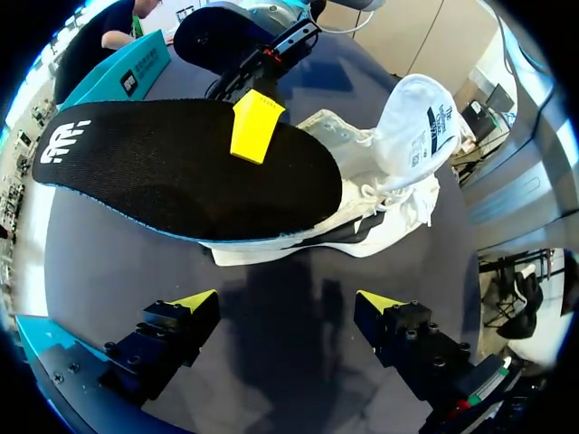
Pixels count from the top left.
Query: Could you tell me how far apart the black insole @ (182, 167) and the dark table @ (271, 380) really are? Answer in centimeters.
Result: 22.0 centimeters.
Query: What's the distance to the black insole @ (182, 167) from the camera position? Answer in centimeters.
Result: 8.0 centimeters.
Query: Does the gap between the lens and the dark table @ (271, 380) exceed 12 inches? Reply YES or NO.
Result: NO.
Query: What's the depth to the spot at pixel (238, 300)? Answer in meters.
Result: 0.186 meters.
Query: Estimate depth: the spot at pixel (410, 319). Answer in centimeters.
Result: 6.5 centimeters.
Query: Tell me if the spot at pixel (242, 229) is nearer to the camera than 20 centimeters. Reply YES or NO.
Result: YES.
